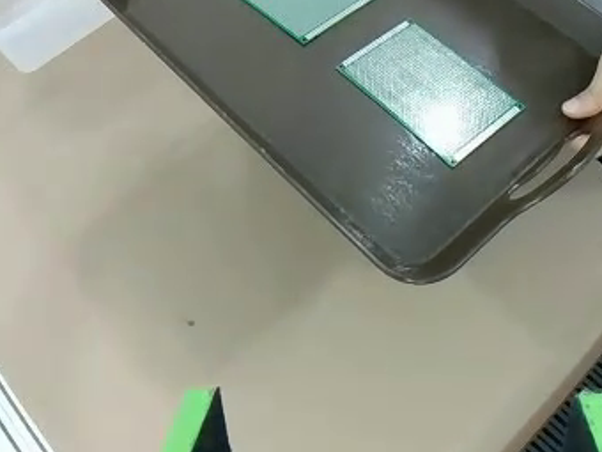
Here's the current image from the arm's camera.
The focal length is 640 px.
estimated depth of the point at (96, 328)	23.5 inches
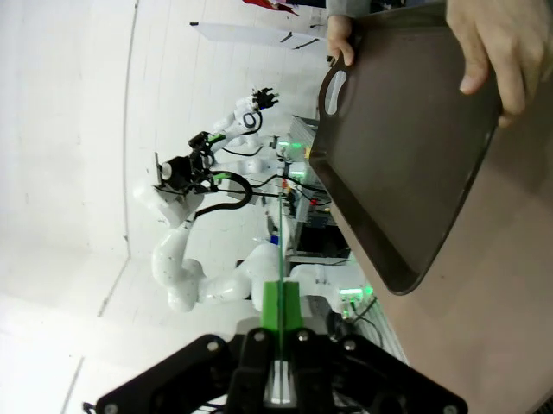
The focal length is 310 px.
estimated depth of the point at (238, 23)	100.3 inches
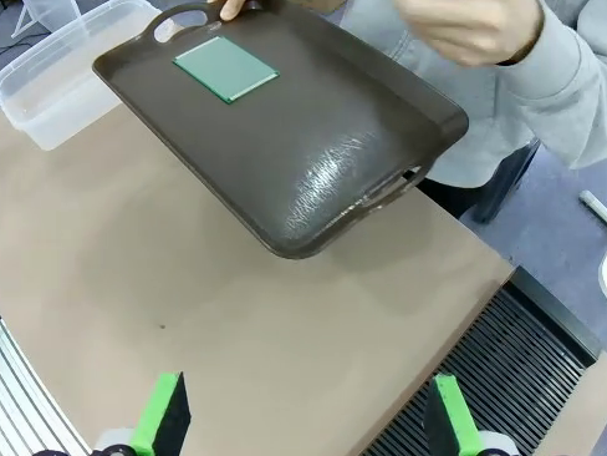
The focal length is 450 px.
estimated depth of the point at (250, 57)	20.9 inches
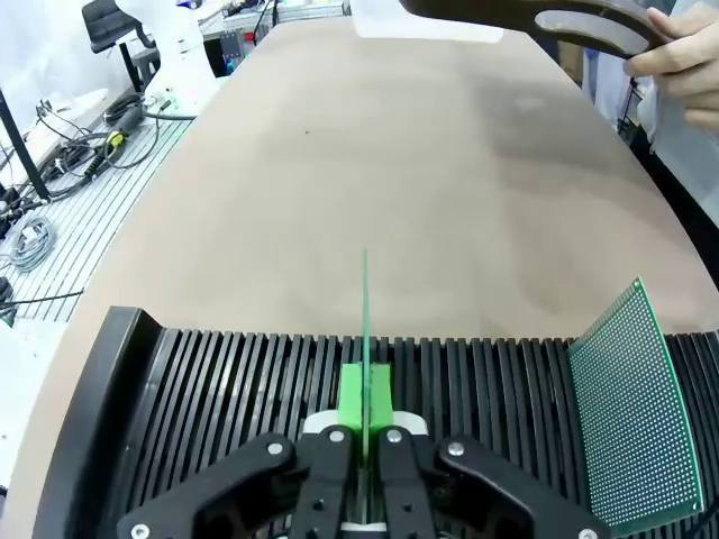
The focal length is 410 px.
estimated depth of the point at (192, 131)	19.6 inches
